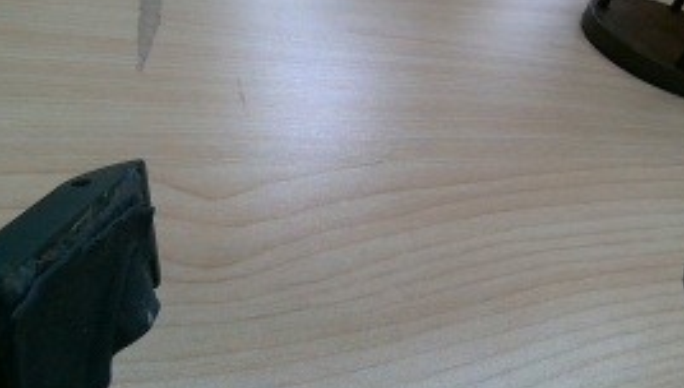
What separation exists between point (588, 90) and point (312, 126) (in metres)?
0.15

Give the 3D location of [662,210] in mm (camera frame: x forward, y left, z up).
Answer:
(207, -123, -6)

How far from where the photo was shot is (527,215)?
0.19 meters

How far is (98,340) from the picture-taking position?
0.247 feet

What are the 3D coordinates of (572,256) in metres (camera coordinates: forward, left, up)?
(0.179, -0.076, -0.020)

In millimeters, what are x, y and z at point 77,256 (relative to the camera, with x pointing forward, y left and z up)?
(70, 32, -8)

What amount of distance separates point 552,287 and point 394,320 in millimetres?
54

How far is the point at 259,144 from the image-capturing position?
0.19 m

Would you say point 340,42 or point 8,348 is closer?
point 8,348

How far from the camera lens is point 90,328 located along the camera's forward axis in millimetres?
73

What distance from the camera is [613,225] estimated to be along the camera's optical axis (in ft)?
0.64

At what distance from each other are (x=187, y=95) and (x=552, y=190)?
13.7 centimetres

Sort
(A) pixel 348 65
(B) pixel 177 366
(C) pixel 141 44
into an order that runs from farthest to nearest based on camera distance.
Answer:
1. (A) pixel 348 65
2. (C) pixel 141 44
3. (B) pixel 177 366

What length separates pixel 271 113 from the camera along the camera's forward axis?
202 mm

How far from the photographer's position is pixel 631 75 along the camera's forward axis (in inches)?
11.50

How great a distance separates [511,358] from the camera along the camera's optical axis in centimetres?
14.5

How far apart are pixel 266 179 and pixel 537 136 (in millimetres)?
118

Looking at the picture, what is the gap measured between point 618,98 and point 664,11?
0.411 ft

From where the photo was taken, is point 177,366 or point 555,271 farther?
point 555,271

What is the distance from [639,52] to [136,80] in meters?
0.25

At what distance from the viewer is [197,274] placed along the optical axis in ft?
0.48

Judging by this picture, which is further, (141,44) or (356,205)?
(141,44)

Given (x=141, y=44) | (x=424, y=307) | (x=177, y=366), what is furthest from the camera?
(x=141, y=44)
